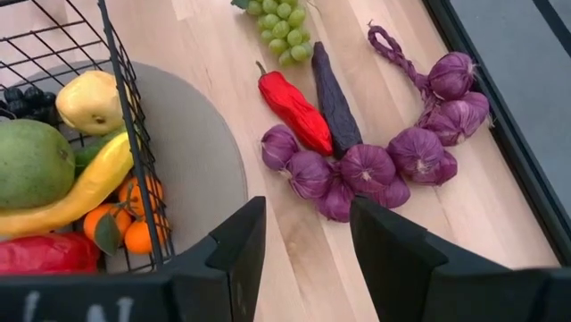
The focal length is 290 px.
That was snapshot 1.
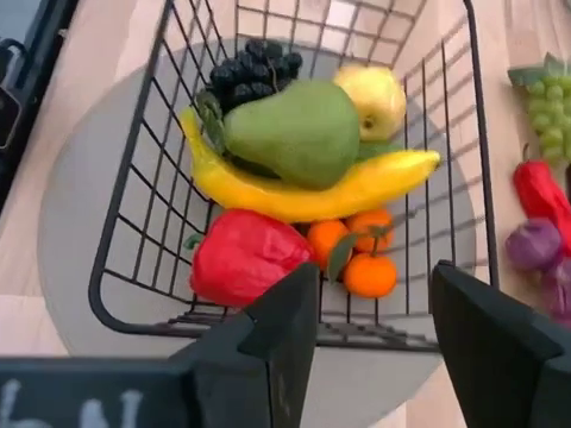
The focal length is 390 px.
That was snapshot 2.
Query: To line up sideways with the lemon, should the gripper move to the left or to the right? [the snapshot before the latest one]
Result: left
